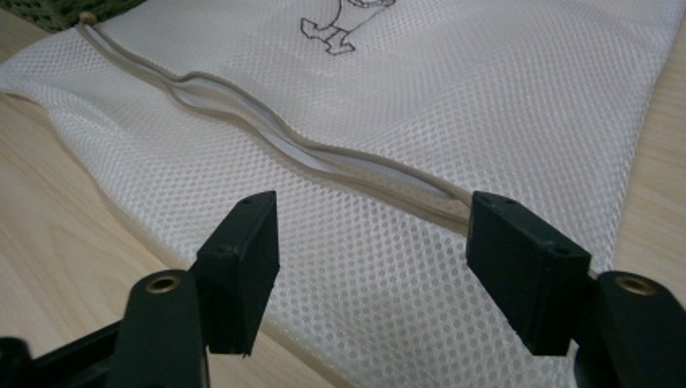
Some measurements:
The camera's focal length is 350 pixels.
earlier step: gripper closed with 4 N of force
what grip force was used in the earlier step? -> 4 N
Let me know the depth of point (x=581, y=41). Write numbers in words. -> Twenty centimetres.
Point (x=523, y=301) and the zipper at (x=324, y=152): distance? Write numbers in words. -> Twelve centimetres.
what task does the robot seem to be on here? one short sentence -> It seems to be handling a zippered mesh bag, possibly to open or close it.
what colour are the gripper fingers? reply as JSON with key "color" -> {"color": "black"}
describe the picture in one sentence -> A two-fingered black gripper is over a white mesh bag with a beige-edged zip and a dark line drawing, lying on a light wood-look surface.
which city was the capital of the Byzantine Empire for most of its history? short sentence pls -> Constantinople was its capital for most of its history.
